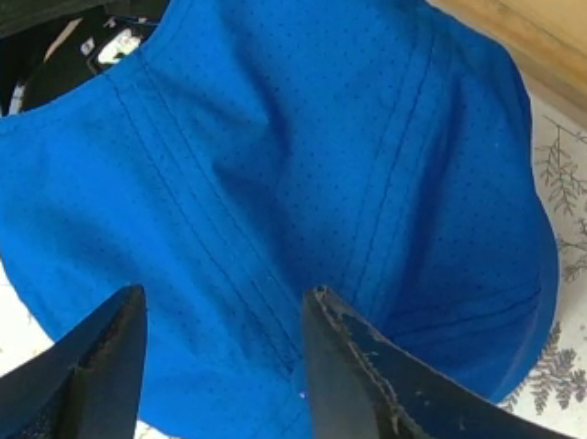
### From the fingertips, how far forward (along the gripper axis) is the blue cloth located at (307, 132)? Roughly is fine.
7cm

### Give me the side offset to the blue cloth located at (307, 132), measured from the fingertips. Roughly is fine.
right 2cm

